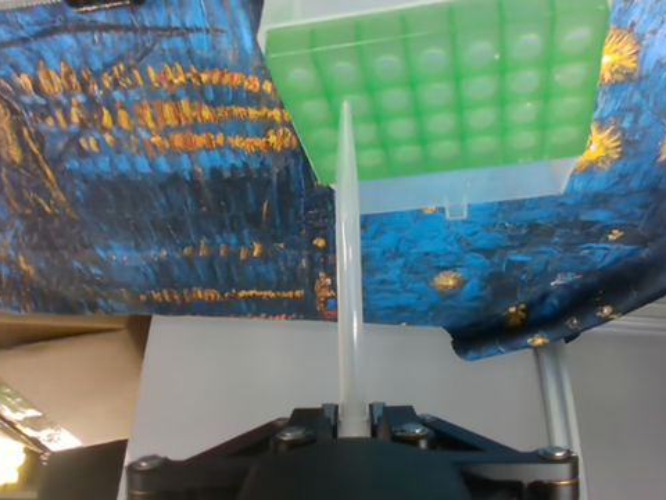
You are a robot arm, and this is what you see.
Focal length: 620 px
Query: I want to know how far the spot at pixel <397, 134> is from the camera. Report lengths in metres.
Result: I'd say 0.263 metres.
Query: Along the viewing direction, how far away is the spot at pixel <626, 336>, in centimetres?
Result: Maybe 80.0 centimetres.
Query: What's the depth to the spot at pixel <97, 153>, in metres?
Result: 0.507 metres from the camera.
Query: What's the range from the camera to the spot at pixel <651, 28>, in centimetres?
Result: Maybe 37.6 centimetres.
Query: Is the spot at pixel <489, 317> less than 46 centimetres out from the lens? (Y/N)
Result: N
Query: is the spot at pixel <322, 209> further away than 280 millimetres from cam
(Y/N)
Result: Y
